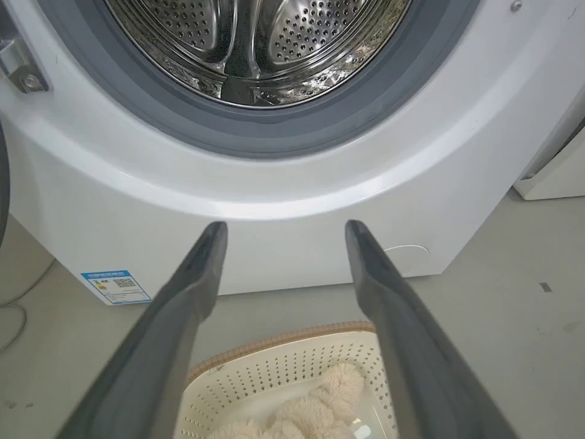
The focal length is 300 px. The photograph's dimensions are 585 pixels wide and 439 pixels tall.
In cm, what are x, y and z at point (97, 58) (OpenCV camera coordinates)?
(-15.8, -13.1, 23.4)

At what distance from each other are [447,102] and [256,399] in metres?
0.456

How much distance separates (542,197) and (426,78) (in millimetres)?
650

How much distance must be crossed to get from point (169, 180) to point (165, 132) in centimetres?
6.5

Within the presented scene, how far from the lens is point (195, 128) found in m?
0.295

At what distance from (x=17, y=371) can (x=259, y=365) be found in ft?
1.393

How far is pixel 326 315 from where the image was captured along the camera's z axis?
0.538m

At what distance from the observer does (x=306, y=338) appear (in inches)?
14.52

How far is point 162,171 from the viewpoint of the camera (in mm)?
331

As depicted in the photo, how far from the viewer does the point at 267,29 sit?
576 mm

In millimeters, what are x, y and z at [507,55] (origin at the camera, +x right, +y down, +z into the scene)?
(199, -152, 266)

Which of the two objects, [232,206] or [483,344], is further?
[483,344]

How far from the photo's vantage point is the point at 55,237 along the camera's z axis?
1.196 feet

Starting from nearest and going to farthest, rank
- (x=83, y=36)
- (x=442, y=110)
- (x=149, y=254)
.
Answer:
1. (x=83, y=36)
2. (x=442, y=110)
3. (x=149, y=254)

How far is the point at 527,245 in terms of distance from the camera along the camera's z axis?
0.645m

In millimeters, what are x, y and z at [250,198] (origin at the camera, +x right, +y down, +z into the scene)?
(-53, -26, 374)

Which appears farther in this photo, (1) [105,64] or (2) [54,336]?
(2) [54,336]

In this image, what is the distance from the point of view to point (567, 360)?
49.0 cm

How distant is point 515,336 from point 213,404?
20.10 inches

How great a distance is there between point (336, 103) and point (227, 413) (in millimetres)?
434

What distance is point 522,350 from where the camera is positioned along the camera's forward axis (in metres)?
0.502

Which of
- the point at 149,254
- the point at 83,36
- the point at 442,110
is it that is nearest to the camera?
the point at 83,36

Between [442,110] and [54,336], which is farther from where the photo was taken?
[54,336]
